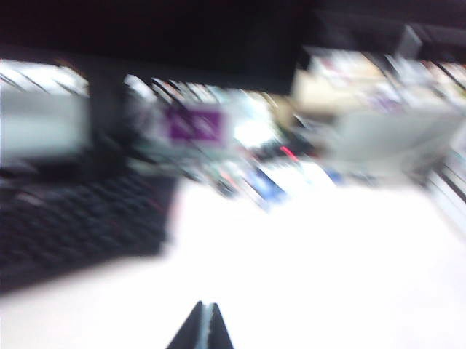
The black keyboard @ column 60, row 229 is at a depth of 46.1 centimeters.
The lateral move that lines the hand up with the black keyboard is 24.1 centimeters to the left.
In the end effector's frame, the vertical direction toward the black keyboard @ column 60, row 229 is down.
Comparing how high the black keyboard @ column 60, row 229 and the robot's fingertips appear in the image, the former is higher.
